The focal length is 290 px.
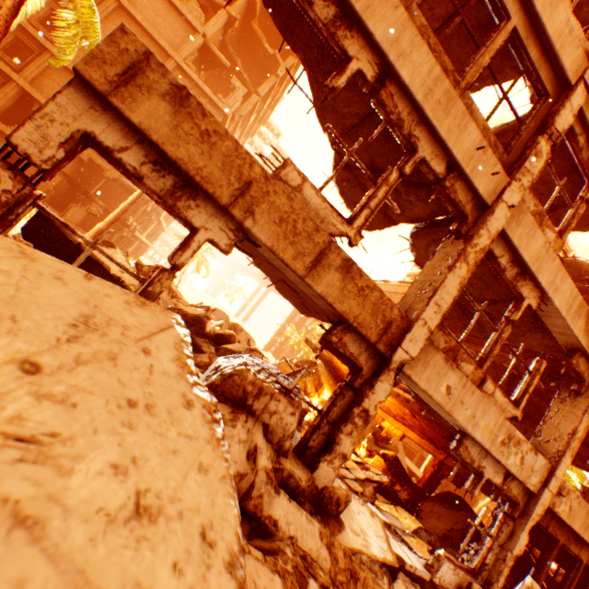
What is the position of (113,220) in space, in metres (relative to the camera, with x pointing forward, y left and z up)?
(15.62, 9.59, 3.93)

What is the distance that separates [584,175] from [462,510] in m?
10.3

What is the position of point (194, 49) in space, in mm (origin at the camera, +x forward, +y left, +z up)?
(23516, 7973, 19584)

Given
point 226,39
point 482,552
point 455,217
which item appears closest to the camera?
point 455,217

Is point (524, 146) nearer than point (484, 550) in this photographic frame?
Yes

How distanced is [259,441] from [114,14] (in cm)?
3135

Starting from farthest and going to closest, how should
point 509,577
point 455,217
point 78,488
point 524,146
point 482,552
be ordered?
1. point 509,577
2. point 482,552
3. point 524,146
4. point 455,217
5. point 78,488

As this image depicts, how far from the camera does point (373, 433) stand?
62.4 feet

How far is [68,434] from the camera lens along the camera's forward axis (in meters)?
1.31

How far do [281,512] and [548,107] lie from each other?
7766 millimetres

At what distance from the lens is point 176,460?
164 cm

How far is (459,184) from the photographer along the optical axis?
184 inches

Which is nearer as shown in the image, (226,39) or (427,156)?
(427,156)

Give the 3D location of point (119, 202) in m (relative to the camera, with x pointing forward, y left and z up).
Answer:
(31.08, 18.50, 9.66)

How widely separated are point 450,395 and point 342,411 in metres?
1.97

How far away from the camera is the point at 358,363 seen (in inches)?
167

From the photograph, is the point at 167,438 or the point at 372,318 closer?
the point at 167,438

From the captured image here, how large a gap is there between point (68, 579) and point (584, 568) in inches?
465

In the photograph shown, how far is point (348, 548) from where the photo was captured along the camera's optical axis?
3.91m

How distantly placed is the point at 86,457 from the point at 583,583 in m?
12.1

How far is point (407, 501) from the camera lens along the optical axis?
9602 millimetres

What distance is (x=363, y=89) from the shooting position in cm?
406

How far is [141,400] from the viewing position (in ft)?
5.79
